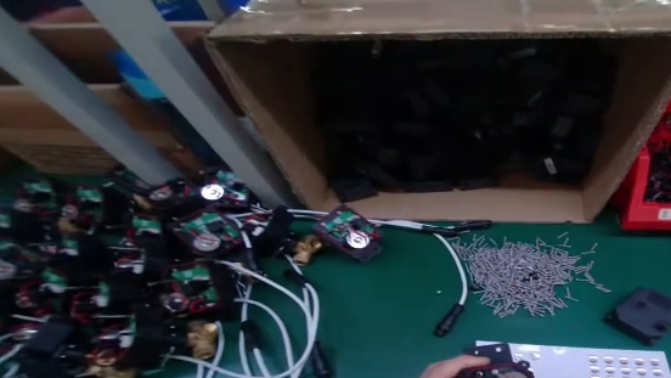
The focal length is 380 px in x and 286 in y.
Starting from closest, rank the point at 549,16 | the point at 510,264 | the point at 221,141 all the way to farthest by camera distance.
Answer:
the point at 549,16 → the point at 510,264 → the point at 221,141

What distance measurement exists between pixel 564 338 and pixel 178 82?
18.62 inches

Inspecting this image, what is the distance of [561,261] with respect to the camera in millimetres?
377

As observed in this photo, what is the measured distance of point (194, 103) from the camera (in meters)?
0.438

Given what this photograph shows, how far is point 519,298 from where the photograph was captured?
350 mm

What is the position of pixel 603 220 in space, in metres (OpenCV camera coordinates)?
(0.335, 0.042, 0.415)

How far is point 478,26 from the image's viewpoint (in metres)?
0.305

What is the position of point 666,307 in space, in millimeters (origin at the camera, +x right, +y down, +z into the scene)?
(314, 143, 273)

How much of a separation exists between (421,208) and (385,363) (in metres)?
0.269

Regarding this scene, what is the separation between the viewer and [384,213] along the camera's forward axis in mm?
517

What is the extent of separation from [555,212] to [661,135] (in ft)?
0.592

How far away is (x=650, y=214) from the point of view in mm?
352

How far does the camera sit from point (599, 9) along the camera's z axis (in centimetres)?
29.3

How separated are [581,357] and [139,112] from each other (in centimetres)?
60.5

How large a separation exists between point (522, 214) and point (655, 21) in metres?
0.280

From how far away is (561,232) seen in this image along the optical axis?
415 mm

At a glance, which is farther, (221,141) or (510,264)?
(221,141)

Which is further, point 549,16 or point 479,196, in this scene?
point 479,196

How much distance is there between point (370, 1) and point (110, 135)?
1.118 ft

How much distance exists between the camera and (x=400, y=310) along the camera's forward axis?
382 millimetres

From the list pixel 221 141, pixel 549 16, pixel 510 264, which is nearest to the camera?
pixel 549 16

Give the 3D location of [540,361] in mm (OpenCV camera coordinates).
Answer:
(183, 211, 285)
